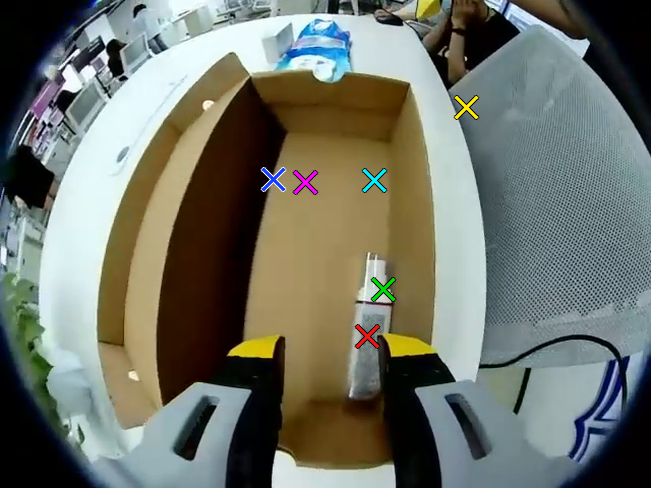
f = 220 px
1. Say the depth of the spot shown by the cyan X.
About 218 millimeters
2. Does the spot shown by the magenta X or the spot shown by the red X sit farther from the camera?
The spot shown by the magenta X
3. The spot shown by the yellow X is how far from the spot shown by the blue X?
About 334 millimeters
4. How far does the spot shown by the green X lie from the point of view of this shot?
About 161 millimeters
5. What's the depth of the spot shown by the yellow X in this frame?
About 258 millimeters
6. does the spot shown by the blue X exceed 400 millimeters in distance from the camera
No
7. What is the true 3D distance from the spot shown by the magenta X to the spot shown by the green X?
About 130 millimeters
